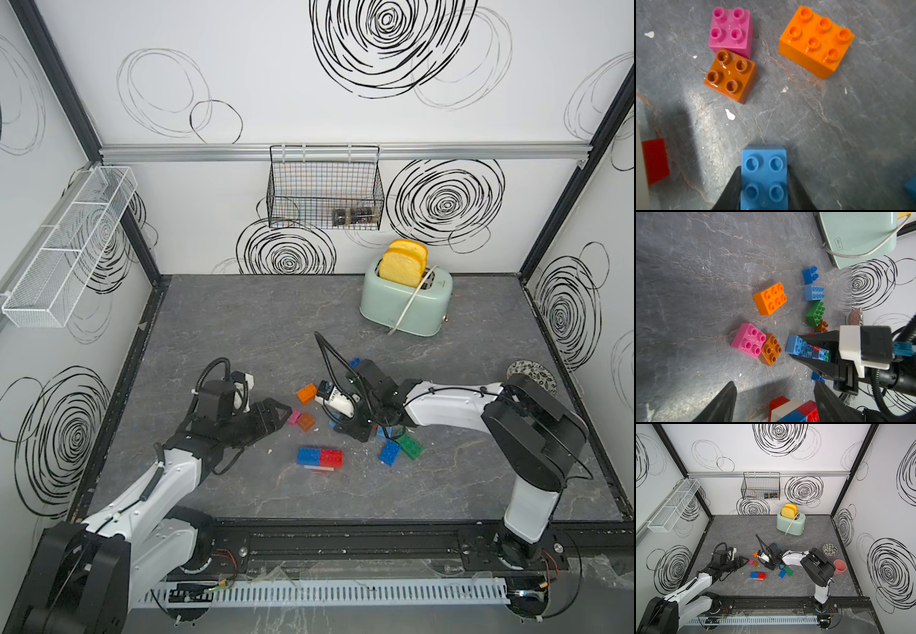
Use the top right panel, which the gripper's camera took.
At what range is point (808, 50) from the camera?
0.304ft

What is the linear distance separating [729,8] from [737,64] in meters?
0.072

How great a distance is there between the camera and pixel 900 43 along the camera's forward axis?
0.118 metres

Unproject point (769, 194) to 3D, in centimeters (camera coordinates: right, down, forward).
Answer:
(-0.5, 5.6, 7.8)

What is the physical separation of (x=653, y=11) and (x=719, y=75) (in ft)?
0.382

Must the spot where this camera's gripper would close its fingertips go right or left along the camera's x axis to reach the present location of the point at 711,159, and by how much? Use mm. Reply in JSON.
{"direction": "left", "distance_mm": 47}

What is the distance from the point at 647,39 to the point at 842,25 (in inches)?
7.62

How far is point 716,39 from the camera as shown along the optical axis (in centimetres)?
8.6

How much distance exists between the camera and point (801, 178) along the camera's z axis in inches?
3.97

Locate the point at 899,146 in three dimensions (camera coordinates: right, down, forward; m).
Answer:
(0.100, 0.031, 0.108)

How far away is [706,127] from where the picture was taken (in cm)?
10.1

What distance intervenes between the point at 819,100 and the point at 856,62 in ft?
0.153

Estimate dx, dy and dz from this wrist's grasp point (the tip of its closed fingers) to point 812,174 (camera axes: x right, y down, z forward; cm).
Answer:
(4.0, 0.4, 0.7)

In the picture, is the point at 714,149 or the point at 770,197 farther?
the point at 714,149

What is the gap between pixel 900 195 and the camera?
0.104m

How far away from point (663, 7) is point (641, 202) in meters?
0.166

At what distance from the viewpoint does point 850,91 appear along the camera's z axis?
0.111 metres

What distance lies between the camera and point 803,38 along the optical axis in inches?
3.68

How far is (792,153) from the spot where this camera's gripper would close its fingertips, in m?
0.028

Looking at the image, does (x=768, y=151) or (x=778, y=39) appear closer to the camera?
(x=768, y=151)

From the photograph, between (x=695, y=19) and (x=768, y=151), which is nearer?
(x=768, y=151)

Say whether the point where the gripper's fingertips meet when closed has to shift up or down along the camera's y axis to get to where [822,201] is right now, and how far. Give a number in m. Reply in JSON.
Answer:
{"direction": "down", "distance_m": 0.022}

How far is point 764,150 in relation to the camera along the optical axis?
83mm

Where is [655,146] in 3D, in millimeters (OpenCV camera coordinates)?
(-103, 33, 90)

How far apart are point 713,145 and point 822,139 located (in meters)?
0.095
